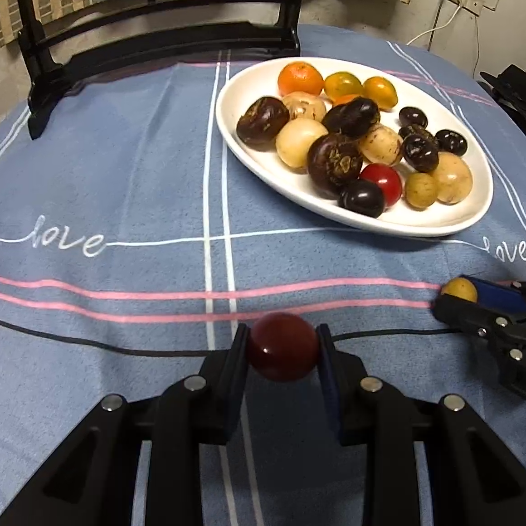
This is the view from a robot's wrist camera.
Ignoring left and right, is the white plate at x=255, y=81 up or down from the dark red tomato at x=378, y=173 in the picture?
up
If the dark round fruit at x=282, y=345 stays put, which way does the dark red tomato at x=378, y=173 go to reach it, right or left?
left
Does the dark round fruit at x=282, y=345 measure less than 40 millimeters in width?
Yes.
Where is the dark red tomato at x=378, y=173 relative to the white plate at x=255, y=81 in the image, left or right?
right
